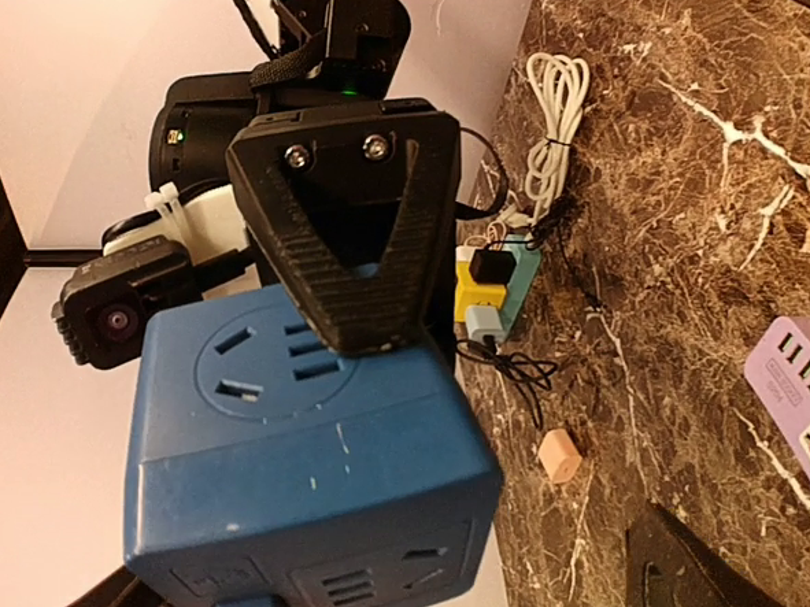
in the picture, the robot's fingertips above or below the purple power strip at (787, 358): below
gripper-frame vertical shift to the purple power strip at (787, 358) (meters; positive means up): -0.024
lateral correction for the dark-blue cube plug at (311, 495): left
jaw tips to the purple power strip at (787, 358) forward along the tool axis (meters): 0.120
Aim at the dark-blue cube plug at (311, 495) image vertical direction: up
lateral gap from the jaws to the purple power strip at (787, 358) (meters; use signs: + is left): -0.248
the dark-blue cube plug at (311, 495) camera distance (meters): 0.063
